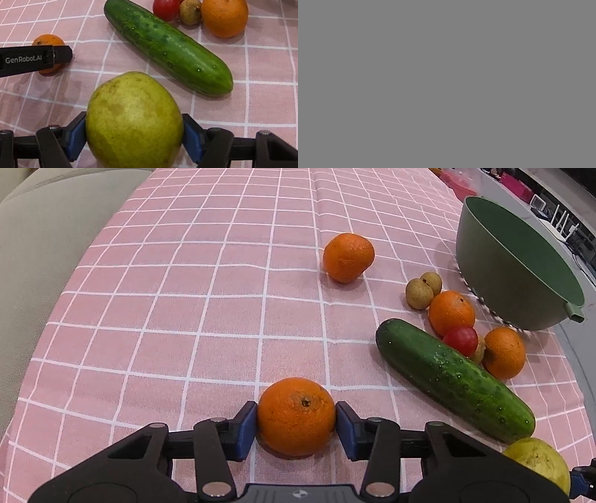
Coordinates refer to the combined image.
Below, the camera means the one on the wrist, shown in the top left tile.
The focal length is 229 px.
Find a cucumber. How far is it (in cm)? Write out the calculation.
Pixel: (165, 43)
Opposite edges: (156, 63), (179, 30)
Span in the image = √((179 − 156)² + (63 − 30)²) = 40 px
True span ≈ 3.5 cm
Depth = focal length × true span ÷ span in the image = 229 × 3.5 ÷ 40 = 20.0 cm
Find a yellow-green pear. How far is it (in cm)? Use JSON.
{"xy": [134, 122], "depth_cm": 11.0}
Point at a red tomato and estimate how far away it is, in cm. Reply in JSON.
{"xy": [165, 6], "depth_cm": 21.6}
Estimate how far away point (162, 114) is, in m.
0.114
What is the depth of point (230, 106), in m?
0.179
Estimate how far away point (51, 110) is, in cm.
22.7
